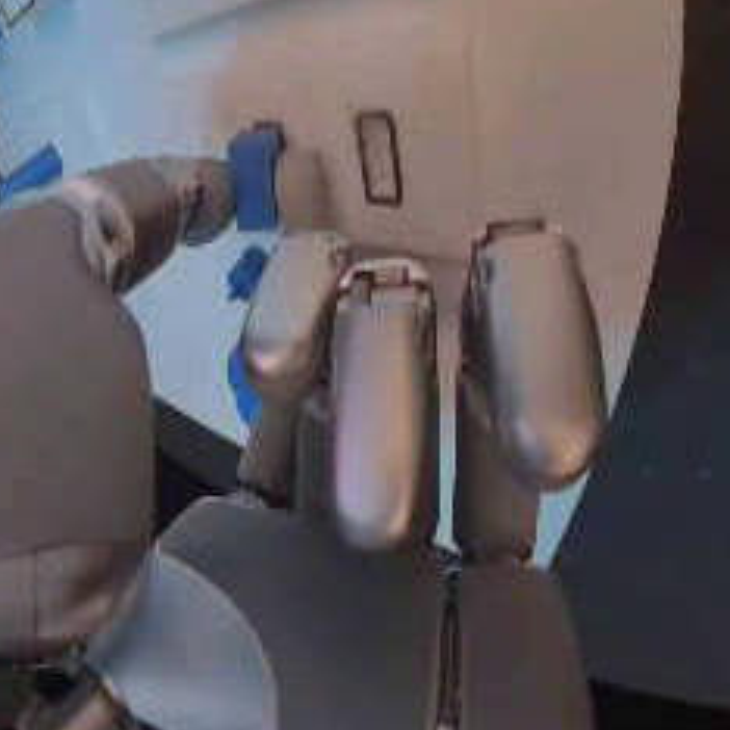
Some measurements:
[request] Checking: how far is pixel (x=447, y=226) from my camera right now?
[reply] 11.9 cm
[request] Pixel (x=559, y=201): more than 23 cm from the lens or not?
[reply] no
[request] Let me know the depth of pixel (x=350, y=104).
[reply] 10.8 cm
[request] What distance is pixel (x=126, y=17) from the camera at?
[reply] 11.2 cm
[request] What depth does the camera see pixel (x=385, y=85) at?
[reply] 10.1 cm
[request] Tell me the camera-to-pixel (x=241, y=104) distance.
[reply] 12.0 cm
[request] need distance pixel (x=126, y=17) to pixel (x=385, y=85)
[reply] 10.0 cm
